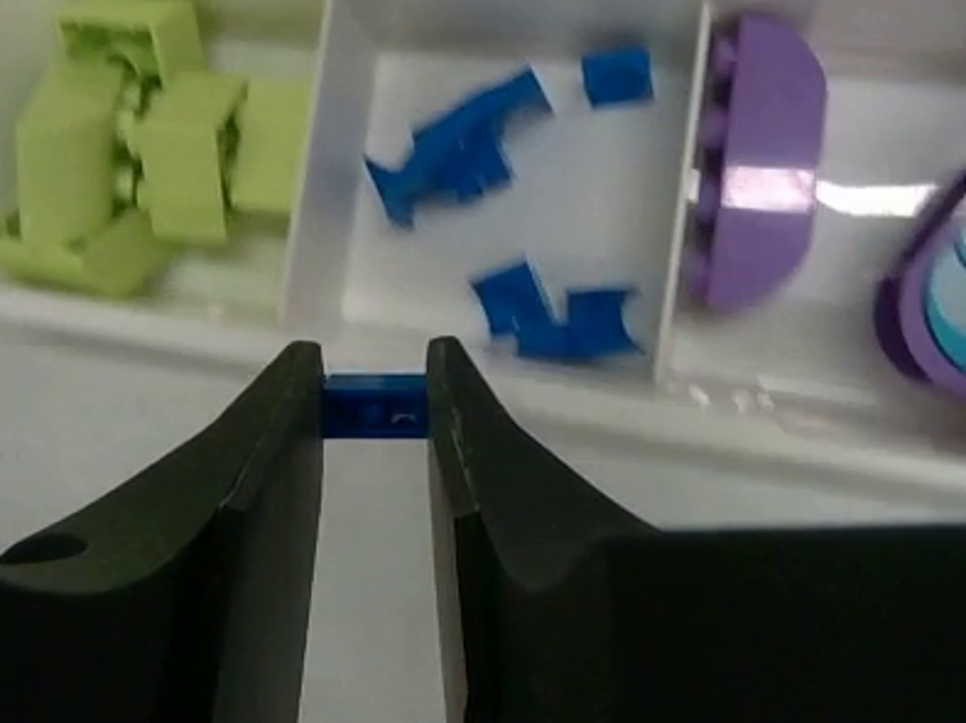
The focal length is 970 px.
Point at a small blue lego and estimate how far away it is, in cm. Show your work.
Position in the image: (614, 69)
Opposite edges: (585, 80), (651, 72)
Apparent size = sqrt((651 - 585)**2 + (80 - 72)**2) = 66 px
Actual size ~ 1.6 cm
Distance = focal length * actual size / apparent size = 970 * 1.6 / 66 = 23.5 cm
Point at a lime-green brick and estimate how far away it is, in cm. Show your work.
Position in the image: (69, 116)
Opposite edges: (16, 147), (114, 158)
Apparent size = sqrt((114 - 16)**2 + (158 - 147)**2) = 99 px
Actual size ~ 2.3 cm
Distance = focal length * actual size / apparent size = 970 * 2.3 / 99 = 22.5 cm
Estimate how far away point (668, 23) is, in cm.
21.9
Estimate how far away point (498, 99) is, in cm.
22.5
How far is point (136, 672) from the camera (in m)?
0.049
